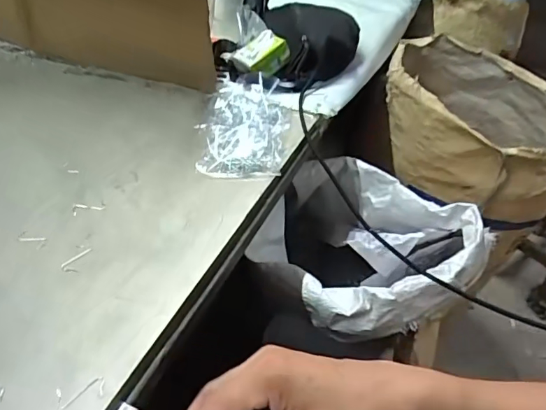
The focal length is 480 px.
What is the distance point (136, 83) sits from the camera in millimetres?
744

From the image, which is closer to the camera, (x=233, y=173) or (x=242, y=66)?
(x=233, y=173)

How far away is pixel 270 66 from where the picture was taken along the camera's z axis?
0.753 meters

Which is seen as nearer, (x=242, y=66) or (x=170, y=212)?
(x=170, y=212)

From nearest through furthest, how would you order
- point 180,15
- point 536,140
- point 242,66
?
point 180,15 → point 242,66 → point 536,140

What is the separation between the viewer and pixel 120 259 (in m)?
0.456

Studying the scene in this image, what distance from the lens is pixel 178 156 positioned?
578 millimetres

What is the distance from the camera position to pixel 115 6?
2.262ft

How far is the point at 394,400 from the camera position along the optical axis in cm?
30.5

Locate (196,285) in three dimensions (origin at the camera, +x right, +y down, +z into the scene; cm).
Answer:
(-6.9, 7.2, 43.1)

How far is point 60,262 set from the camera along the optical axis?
1.442ft

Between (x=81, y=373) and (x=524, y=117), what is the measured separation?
3.357 ft

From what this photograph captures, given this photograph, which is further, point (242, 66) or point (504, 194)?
point (504, 194)

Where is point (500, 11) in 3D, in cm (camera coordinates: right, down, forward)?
(75.2, -64.4, 163.1)

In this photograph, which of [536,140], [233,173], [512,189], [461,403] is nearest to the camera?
[461,403]

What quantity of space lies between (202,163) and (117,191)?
0.337ft

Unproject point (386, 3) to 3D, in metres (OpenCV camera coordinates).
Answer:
(0.300, -0.533, 1.279)

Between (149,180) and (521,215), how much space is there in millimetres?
683

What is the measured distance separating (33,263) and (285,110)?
390mm

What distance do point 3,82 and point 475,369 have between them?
138.0cm

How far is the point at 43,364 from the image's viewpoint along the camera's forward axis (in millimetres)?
362

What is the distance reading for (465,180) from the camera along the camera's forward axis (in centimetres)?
88.5

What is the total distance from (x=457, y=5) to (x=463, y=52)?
615mm
